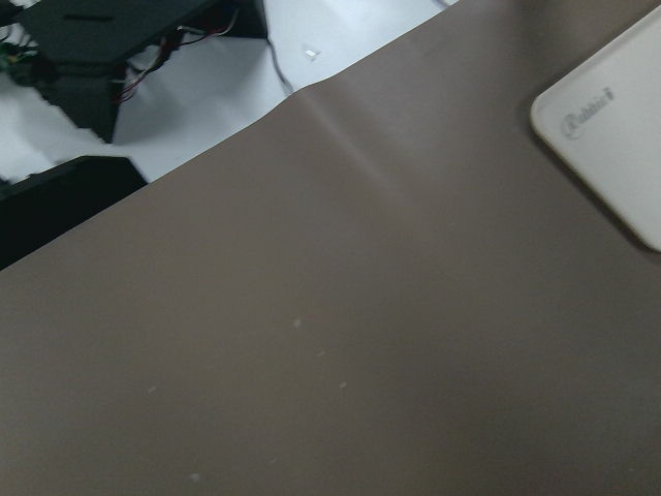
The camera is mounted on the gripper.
The spot at x=32, y=239 is how far from the camera?
1) 228.5 cm
2) 50.3 cm
3) 107.3 cm
4) 23.6 cm
2) 50.3 cm
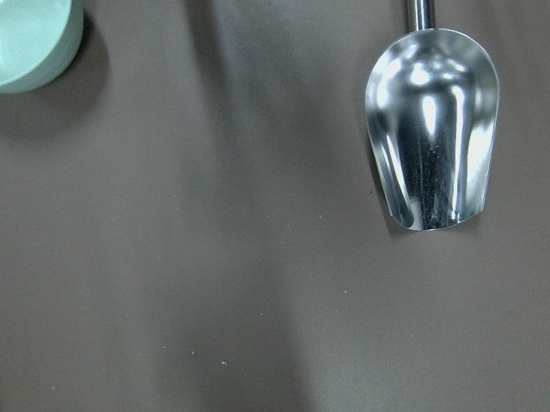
The spot at x=315, y=276 is how far from the camera?
1) 63.2 cm
2) 32.1 cm
2) 32.1 cm
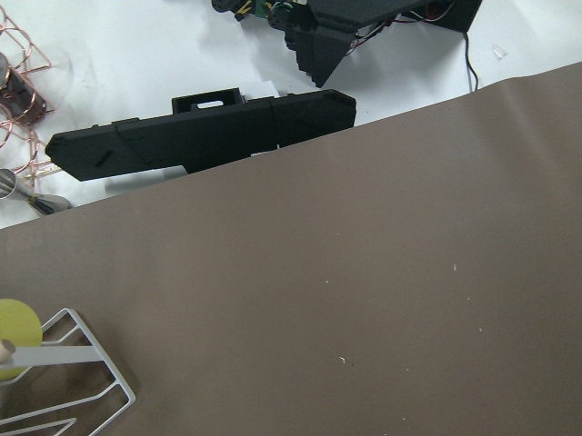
The spot at x=83, y=327 is how far from the camera?
1) 47.4 cm
2) 21.3 cm
3) 31.8 cm
1) 47.4 cm
